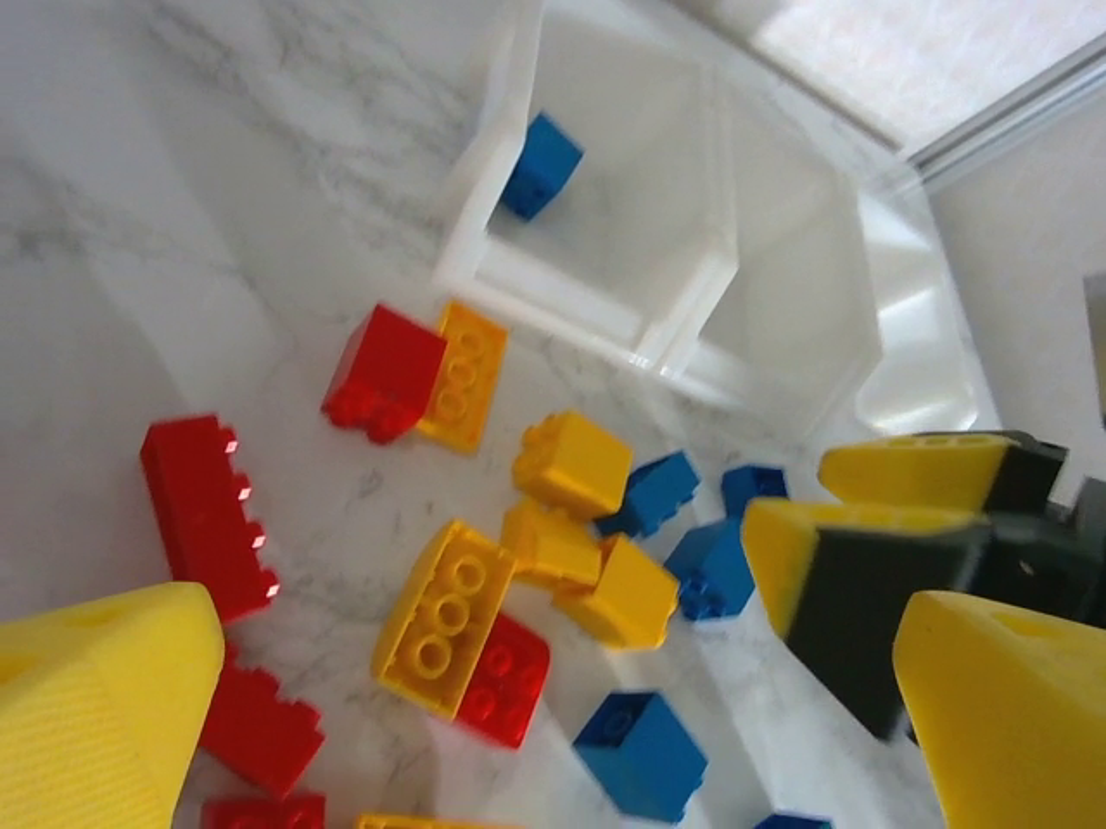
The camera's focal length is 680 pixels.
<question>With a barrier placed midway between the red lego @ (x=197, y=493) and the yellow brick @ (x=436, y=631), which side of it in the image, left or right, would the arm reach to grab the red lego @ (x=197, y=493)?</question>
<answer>Left.</answer>
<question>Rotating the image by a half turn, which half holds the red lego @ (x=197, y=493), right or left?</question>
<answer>Right.</answer>
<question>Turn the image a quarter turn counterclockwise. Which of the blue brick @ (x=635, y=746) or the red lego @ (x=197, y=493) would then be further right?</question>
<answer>The blue brick.</answer>
